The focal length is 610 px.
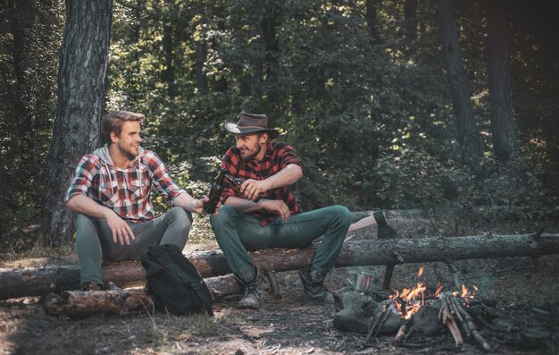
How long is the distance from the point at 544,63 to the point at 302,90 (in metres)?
8.55

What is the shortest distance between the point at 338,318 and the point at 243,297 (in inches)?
52.1

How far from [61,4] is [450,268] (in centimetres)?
1065

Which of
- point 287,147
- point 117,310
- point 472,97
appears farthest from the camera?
point 472,97

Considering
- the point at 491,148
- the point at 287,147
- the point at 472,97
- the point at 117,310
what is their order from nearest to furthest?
1. the point at 117,310
2. the point at 287,147
3. the point at 491,148
4. the point at 472,97

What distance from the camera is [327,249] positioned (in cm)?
633

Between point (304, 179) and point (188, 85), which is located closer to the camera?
point (304, 179)

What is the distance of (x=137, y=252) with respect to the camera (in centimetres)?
599

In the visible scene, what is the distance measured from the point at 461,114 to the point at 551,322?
12.6 meters

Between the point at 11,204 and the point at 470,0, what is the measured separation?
13.2 meters

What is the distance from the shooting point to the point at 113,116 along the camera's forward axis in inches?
231

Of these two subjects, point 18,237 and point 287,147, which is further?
point 18,237

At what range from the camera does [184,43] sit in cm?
2284

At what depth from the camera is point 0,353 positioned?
4086 mm

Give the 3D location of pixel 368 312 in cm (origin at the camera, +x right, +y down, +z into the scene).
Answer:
(75, 114, 518)

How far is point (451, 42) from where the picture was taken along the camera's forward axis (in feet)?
56.1

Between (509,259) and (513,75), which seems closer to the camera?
(509,259)

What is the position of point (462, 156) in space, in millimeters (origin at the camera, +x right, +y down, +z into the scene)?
(4536, -510, 15266)

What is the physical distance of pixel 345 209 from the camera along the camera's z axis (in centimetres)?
633

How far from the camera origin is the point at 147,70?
71.2ft

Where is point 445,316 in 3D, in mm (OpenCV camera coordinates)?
(1288, 1076, 4777)

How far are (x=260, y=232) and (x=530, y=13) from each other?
43.6 feet

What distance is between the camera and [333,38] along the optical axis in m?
14.8
